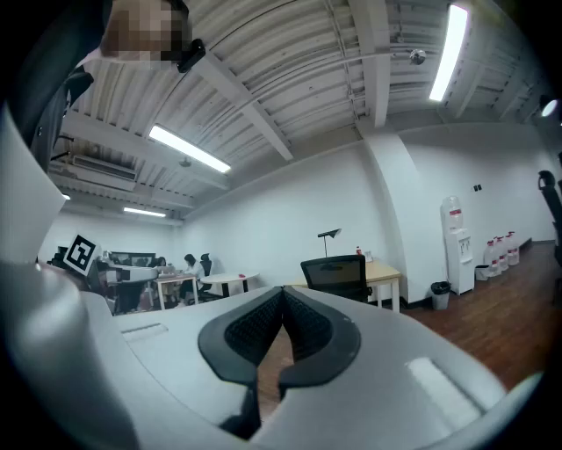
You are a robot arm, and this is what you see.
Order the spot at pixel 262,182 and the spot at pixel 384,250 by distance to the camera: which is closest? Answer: the spot at pixel 384,250
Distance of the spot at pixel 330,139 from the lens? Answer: 2.13 m
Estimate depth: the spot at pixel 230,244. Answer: 3.01 m
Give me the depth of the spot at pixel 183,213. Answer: 4.33 m
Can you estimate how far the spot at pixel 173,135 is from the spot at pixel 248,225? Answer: 2.09 m
